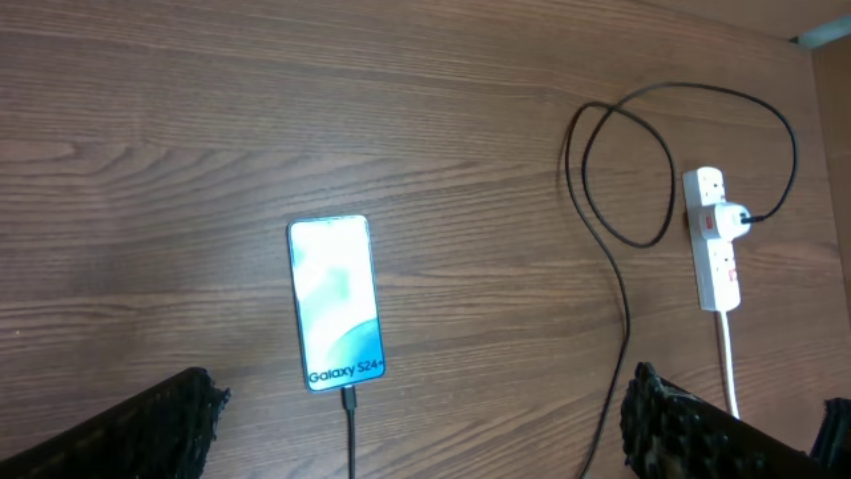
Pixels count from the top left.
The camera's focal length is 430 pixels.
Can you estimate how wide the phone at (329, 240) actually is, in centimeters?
Just about 7.4 cm.
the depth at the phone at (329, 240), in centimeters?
The depth is 40.8 cm.
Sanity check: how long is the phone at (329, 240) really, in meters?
It measures roughly 0.157 m.
